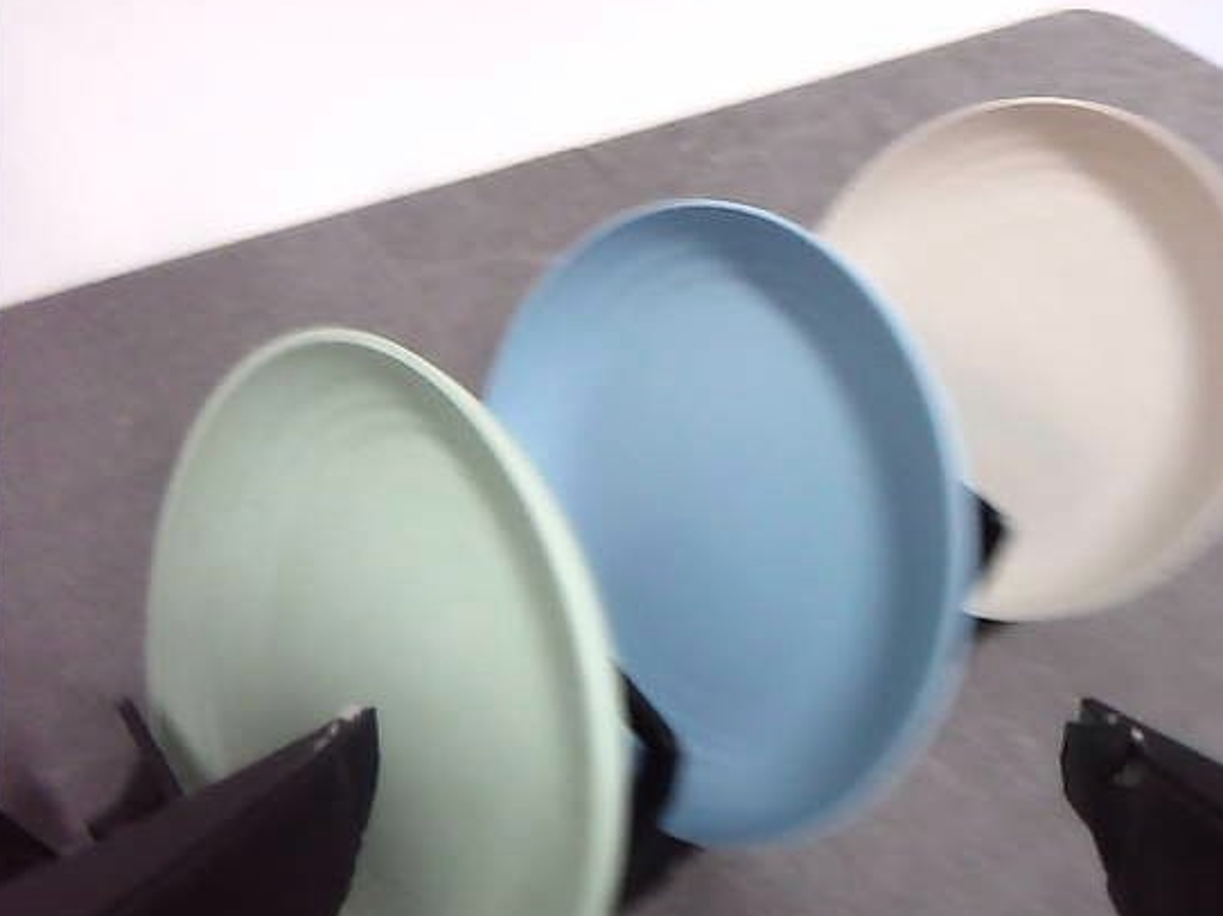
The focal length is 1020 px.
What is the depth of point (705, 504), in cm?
35.1
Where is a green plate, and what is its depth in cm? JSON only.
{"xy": [375, 668], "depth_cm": 29.4}
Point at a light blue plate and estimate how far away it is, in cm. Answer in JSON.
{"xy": [743, 517], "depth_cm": 34.1}
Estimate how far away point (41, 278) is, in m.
0.516
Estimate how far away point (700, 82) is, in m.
0.706
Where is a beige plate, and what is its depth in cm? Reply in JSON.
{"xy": [1075, 350], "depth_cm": 41.7}
